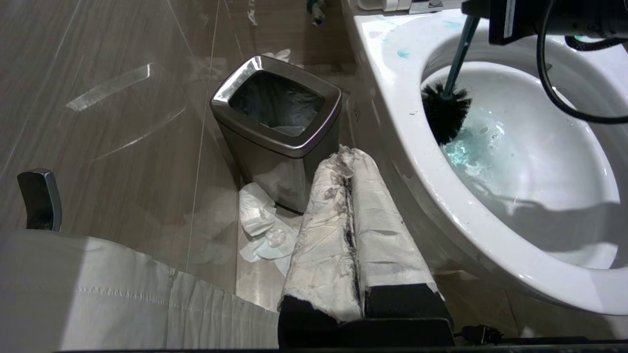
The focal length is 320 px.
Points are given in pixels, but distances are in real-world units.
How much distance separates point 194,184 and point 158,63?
20.3cm

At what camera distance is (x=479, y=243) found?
357mm

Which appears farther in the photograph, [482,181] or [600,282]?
[482,181]

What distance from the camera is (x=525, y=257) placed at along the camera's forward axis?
0.35m

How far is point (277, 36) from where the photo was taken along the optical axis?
3.299 ft

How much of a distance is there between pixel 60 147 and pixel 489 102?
0.66 m

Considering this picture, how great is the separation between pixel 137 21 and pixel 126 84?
10.0 cm

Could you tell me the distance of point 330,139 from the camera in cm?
66.0

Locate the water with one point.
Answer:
(461, 146)

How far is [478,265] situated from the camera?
0.39 meters

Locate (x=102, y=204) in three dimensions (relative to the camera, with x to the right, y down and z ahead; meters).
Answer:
(-0.208, 0.020, 0.317)

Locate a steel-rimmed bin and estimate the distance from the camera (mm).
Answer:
(277,118), 780 mm

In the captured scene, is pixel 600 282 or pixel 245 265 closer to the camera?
pixel 600 282

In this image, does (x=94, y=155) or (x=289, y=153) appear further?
(x=289, y=153)

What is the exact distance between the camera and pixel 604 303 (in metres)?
0.33

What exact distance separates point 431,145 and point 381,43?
19.7 cm

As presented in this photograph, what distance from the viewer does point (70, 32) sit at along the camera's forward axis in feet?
0.97

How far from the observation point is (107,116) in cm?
33.8

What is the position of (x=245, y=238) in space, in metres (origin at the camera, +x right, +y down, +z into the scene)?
(-0.168, 0.136, 0.812)
